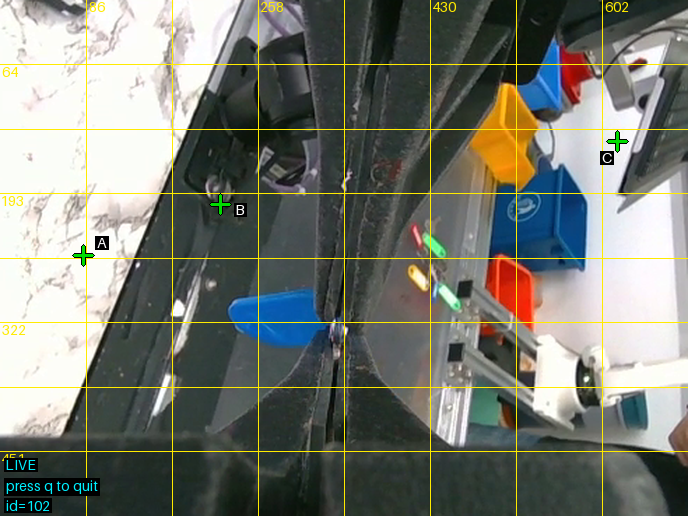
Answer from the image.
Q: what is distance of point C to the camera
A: 259.8 cm
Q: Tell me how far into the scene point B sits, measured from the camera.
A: 56.8 cm
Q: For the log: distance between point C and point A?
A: 269.0 cm
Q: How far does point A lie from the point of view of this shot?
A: 46.1 cm
